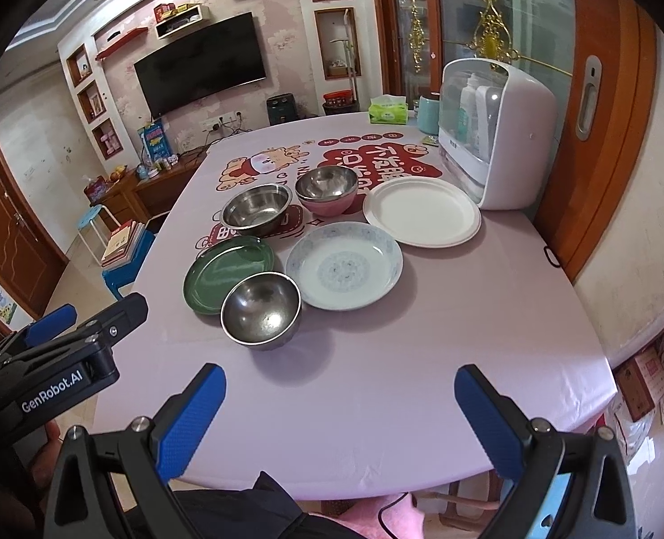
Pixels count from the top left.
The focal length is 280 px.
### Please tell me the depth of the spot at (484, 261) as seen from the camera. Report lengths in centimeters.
It's 41.3 cm away.

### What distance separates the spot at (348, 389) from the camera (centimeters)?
That's 31.2 cm.

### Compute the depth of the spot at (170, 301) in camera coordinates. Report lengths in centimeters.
I'd estimate 45.5 cm.

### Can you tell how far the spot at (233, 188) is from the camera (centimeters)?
69.3 cm, roughly.

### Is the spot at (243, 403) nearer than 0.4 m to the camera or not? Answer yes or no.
Yes

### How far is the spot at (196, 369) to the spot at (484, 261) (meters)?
~0.494 m

